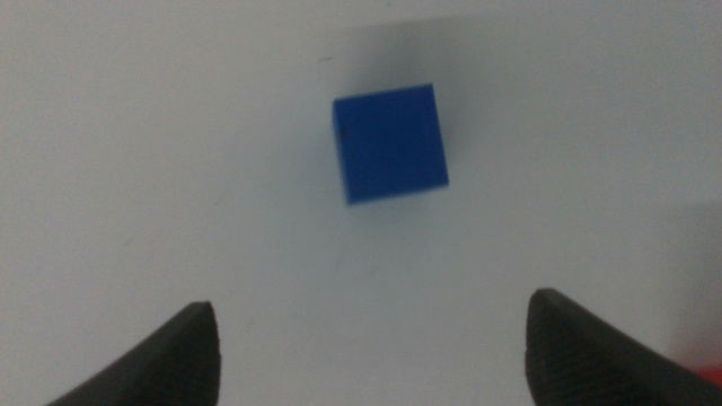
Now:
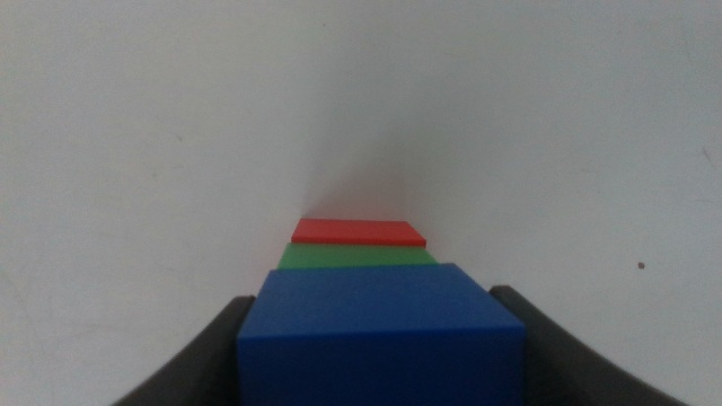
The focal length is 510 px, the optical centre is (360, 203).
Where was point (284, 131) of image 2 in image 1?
[653, 283]
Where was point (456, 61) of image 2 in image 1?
out of view
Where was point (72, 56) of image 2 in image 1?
[501, 244]
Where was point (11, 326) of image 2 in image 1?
out of view
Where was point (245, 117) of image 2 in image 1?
[625, 276]
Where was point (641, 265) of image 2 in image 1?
out of view
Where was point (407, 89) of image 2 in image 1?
out of view
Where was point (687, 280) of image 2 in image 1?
out of view
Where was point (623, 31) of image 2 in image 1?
out of view
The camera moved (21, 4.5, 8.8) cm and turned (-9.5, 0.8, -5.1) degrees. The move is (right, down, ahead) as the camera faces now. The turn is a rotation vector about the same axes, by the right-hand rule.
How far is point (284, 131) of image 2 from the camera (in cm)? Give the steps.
Same point in image 1: (653, 283)
Lens distortion: small
Without the rotation = (653, 283) rotated by (9.5, -0.8, 5.1) degrees = (635, 222)
Shift in x = 635 − 284 = 351 px
Pixels from centre = 635 − 360 = 275 px
Depth = (focal length × move right − pixels from centre × move ahead) ÷ shift = (510 × 21 − 275 × 8.8) ÷ 351 = (10710 − 2420) ÷ 351 = 8290 ÷ 351 = 23.6 cm
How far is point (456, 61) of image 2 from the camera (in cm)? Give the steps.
Same point in image 1: out of view, so can't triangulate
Depth ≈ 24.3 cm
